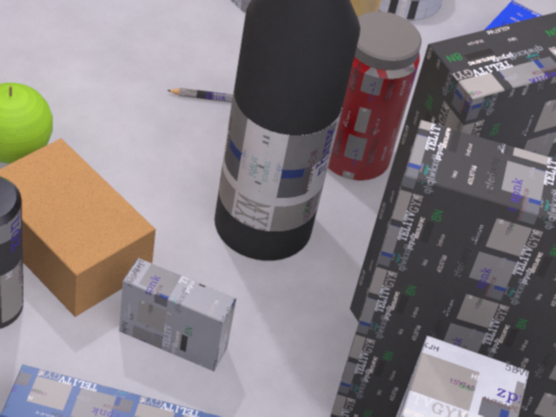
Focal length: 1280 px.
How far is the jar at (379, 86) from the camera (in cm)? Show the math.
Real span ≈ 15.9 cm
Opposite edges: (360, 180), (394, 14)
Span in the image = √((394 − 360)² + (180 − 14)²) = 169 px
Depth = focal length × real span / span in the image = 1280 × 15.9 / 169 = 120.4 cm
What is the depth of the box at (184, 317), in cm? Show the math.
Real span ≈ 9.1 cm
Opposite edges: (122, 291), (228, 336)
Span in the image = √((228 − 122)² + (336 − 291)²) = 115 px
Depth = focal length × real span / span in the image = 1280 × 9.1 / 115 = 101.3 cm
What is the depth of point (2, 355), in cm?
100.6
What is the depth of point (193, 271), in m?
1.088
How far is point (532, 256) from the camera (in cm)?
81.0
